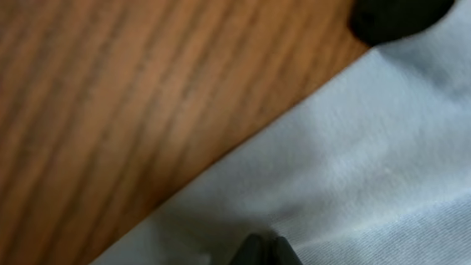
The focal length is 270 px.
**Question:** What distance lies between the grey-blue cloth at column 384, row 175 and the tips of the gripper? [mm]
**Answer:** 54 mm

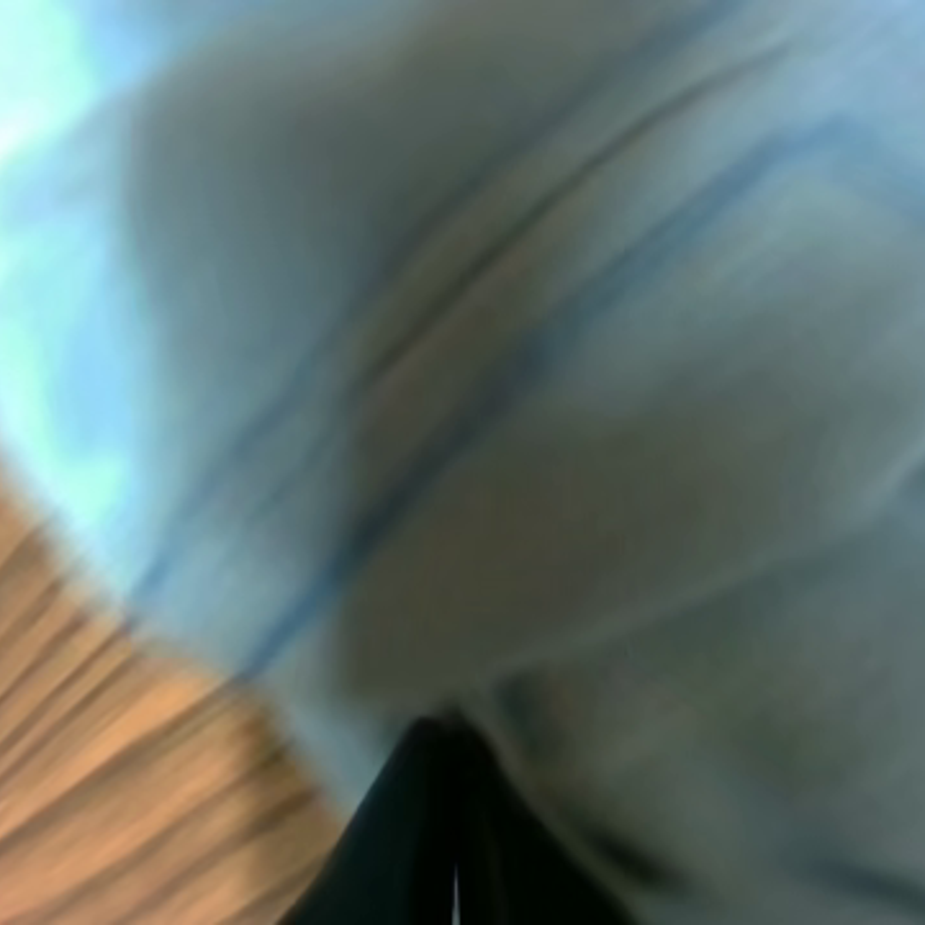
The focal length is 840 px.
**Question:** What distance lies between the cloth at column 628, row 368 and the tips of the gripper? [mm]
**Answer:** 49 mm

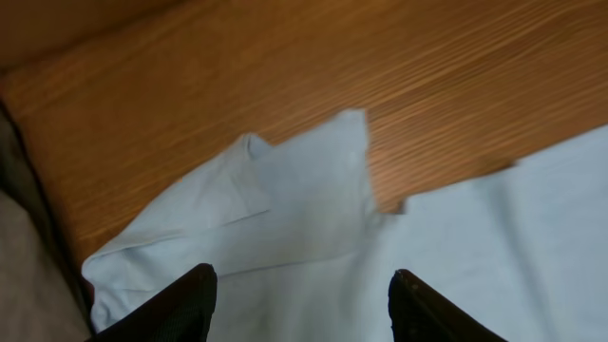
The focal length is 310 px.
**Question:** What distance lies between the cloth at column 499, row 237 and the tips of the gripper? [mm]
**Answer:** 200 mm

